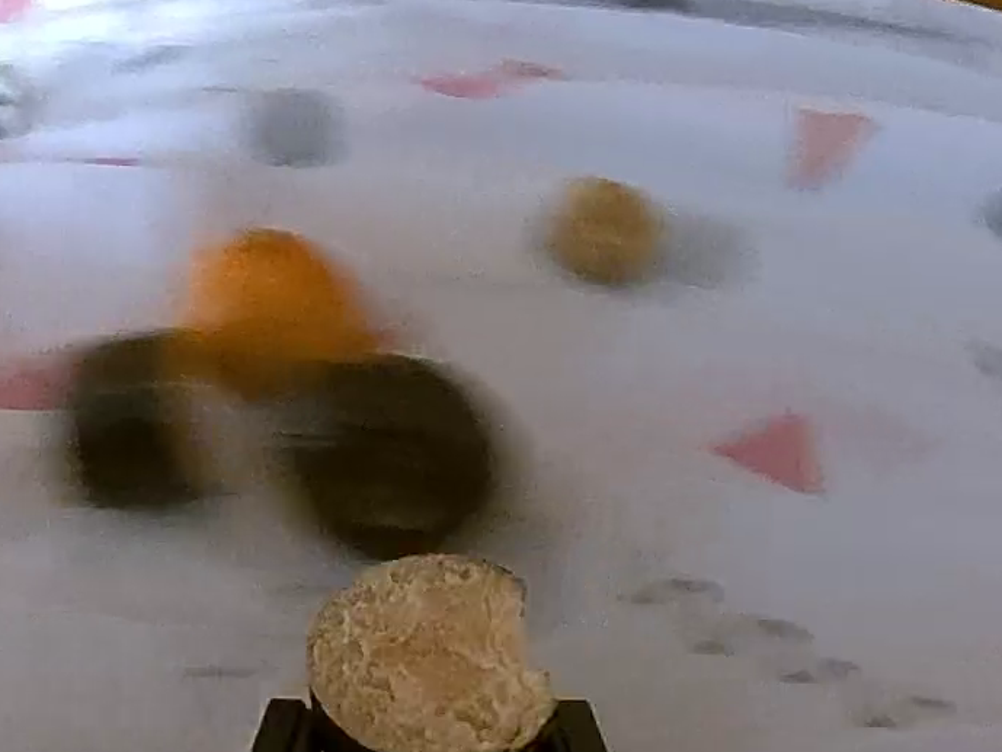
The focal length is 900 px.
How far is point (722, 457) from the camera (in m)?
0.181
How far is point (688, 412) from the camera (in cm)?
19.0
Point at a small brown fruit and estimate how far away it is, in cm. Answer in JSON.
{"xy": [598, 229], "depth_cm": 21.2}
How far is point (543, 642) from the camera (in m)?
0.157
